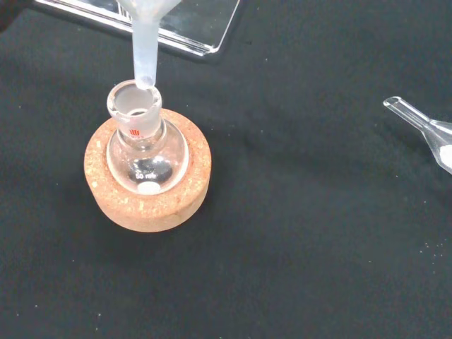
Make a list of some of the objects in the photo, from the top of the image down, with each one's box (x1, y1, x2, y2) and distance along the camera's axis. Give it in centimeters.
clear plastic tray: [35, 0, 243, 57]; 36.1 cm
clear glass flask: [106, 80, 189, 195]; 24.7 cm
clear glass funnel: [383, 97, 452, 174]; 32.8 cm

